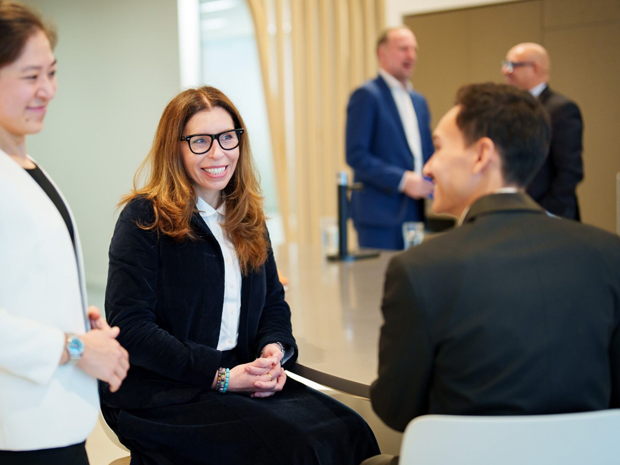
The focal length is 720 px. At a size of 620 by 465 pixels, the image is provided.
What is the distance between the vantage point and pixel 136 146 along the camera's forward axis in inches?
201

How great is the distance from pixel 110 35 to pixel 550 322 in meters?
4.40

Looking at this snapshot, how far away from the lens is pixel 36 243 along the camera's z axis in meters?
1.33

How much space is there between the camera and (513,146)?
4.58ft

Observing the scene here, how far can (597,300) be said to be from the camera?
4.38 feet

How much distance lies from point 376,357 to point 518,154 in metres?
0.75

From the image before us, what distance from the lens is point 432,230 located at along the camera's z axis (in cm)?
638

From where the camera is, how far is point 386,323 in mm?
1360

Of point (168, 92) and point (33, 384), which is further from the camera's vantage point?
point (168, 92)

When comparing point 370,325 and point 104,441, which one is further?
point 104,441

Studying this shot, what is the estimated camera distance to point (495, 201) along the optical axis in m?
1.38

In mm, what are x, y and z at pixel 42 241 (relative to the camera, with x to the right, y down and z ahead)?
(-504, 17, 1337)

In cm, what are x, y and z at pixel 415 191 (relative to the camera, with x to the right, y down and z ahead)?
(57, -22, 389)

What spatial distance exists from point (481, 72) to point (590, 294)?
4.82 m

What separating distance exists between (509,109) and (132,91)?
4131mm

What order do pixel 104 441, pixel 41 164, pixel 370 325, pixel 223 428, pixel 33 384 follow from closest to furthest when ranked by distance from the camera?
pixel 33 384 < pixel 223 428 < pixel 370 325 < pixel 104 441 < pixel 41 164

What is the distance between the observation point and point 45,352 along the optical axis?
4.30ft

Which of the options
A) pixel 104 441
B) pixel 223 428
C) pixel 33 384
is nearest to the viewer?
pixel 33 384

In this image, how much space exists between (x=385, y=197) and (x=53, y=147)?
7.18 ft

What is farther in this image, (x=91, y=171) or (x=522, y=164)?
(x=91, y=171)

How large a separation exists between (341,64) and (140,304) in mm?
4475

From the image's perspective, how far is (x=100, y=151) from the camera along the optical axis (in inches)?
194

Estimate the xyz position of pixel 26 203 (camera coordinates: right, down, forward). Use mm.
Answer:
(-531, -54, 1324)
